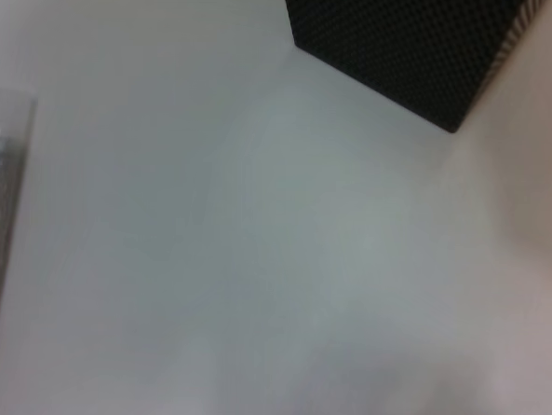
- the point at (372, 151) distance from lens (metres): 0.208
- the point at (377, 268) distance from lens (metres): 0.199
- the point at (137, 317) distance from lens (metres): 0.208
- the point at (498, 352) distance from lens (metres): 0.187
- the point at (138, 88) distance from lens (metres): 0.227
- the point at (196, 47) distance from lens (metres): 0.227
